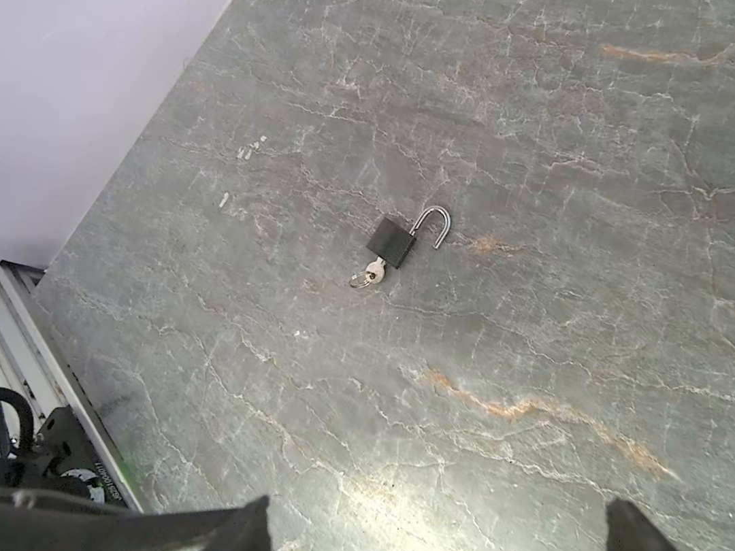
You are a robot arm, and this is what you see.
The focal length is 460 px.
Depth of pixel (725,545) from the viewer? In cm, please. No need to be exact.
I'd say 23 centimeters.
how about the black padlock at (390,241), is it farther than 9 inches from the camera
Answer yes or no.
Yes.
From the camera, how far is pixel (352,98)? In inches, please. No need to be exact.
It's about 17 inches away.
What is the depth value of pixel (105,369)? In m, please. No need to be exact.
The depth is 0.51 meters.
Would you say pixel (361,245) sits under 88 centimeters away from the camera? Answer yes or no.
Yes.
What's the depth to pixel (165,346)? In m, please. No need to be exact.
Pixel (165,346) sits about 0.47 meters away.
